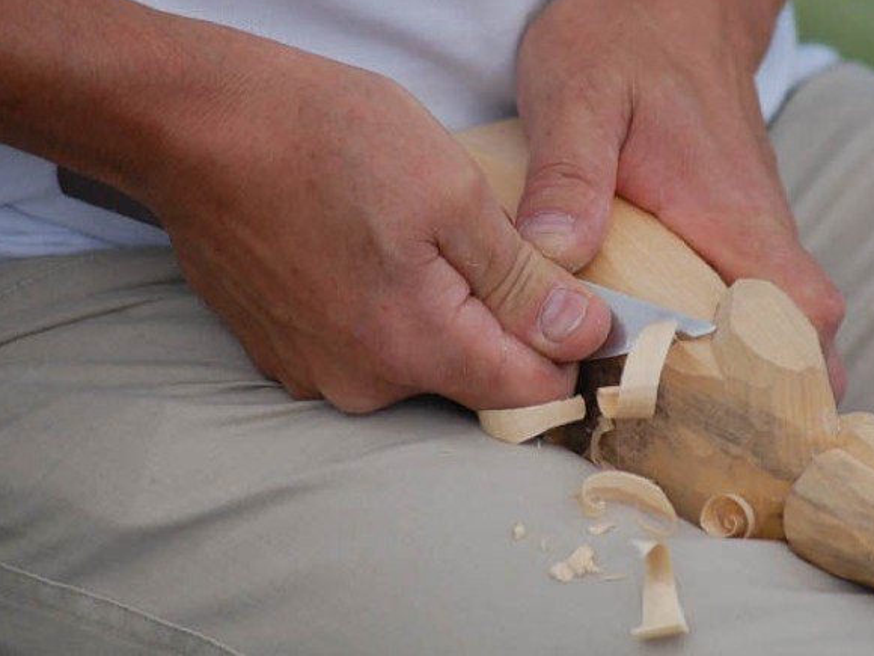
point (422, 17) depth value = 1000 mm.
range to the partially carved wooden figure = 890 mm.
estimated depth of the curled wood shaving seen at (531, 419) = 914 mm.
